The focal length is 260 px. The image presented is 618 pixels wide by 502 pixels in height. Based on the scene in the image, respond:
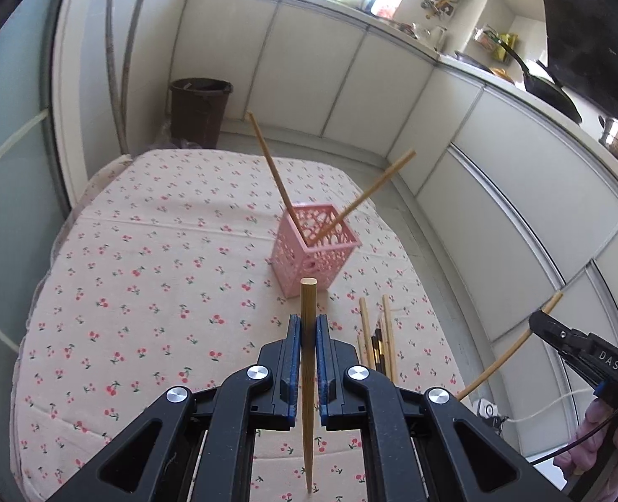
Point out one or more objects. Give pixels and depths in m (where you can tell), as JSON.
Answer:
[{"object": "cherry-print tablecloth", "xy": [150, 279], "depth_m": 0.282}, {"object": "pink perforated holder", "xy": [315, 247]}, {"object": "dark bin", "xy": [201, 109], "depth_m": 0.775}, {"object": "wooden chopstick", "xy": [307, 363], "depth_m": 0.115}]

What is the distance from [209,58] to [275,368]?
48.23 inches

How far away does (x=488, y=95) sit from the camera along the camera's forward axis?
26.46 inches

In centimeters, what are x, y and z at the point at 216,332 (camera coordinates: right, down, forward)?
(-10.5, 9.1, 27.0)

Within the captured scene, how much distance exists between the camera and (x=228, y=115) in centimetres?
106.7

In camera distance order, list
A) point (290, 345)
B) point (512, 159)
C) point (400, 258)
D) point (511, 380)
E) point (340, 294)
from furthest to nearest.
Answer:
point (512, 159) → point (511, 380) → point (400, 258) → point (340, 294) → point (290, 345)

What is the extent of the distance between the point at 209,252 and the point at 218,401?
306 millimetres

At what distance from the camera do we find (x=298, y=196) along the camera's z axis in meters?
0.486

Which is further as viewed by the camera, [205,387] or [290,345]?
[205,387]

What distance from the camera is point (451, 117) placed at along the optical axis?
87.7cm

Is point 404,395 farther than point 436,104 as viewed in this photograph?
No

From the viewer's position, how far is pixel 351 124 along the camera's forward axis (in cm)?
118.9

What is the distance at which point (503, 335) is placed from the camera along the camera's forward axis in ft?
1.972

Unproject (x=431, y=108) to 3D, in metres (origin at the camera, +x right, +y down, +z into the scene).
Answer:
(0.577, -0.681, 0.990)

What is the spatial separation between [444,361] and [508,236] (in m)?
0.557

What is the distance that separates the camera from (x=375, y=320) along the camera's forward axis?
354 mm

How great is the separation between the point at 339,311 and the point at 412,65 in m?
1.239

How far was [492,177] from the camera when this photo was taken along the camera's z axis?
0.697 m
